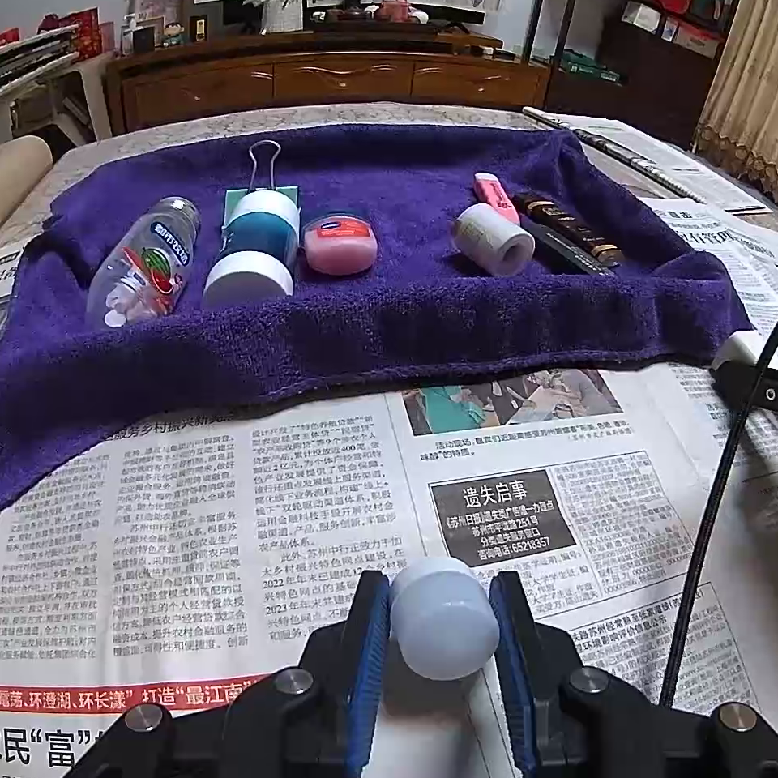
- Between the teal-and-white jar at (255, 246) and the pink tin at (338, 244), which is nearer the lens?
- The teal-and-white jar is in front.
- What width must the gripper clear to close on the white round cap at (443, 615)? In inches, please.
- Best guess: 0.9in.
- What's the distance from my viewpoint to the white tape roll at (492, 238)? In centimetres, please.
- Somewhere near 21.3cm.
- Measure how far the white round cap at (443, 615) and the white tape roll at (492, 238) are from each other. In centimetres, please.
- Roughly 17.7cm in a straight line.
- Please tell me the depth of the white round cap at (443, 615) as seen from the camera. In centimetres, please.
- Approximately 10.1cm.
